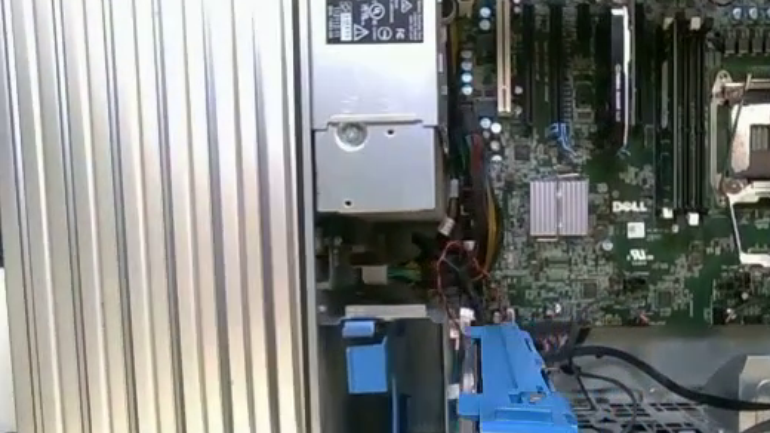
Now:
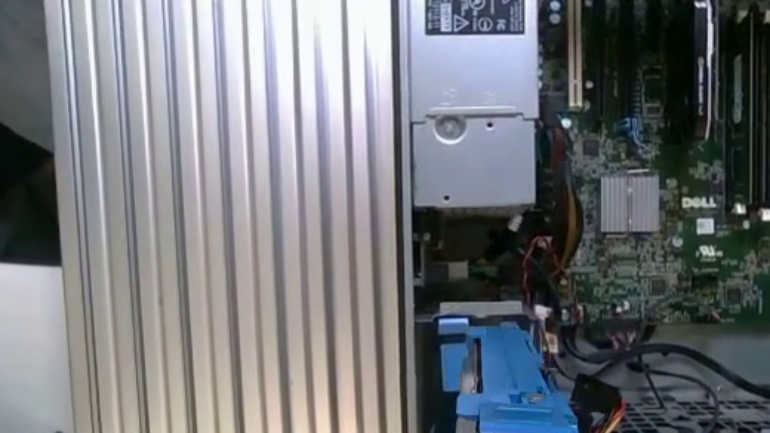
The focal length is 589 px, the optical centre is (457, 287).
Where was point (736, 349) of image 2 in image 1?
[667, 351]
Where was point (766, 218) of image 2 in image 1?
[693, 222]
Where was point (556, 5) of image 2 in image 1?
[486, 11]
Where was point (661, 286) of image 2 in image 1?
[592, 290]
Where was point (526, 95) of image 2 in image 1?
[426, 103]
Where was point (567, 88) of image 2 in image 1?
[497, 93]
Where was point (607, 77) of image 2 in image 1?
[537, 83]
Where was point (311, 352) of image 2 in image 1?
[251, 354]
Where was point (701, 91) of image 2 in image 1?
[618, 97]
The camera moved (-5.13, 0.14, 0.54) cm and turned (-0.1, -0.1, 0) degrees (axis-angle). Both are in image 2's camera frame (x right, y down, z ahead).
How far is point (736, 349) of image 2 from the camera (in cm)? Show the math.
Match in image 1: (667, 351)
Lens distortion: small
With the camera's turn undone = (667, 351) rotated by (0.1, 0.1, 0) degrees = (668, 350)
Disparity in x = 668 − 736 = -68 px
Pixels from centre = 668 − 457 = 211 px
Depth = (focal length × move right − pixels from centre × move ahead) / disparity = (589 × (-5.13) − 211 × 0.54) / (-68) = (-3021.57 − 113.94) / (-68) = -3135.51 / (-68) = 46.1 cm
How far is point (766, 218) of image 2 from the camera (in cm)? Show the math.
Match in image 1: (693, 222)
Lens distortion: small
With the camera's turn undone = (693, 222) rotated by (0.1, 0.1, 0) degrees = (694, 221)
Disparity in x = 694 − 766 = -72 px
Pixels from centre = 694 − 457 = 237 px
Depth = (focal length × move right − pixels from centre × move ahead) / disparity = (589 × (-5.13) − 237 × 0.54) / (-72) = (-3021.57 − 127.98) / (-72) = -3149.55 / (-72) = 43.7 cm
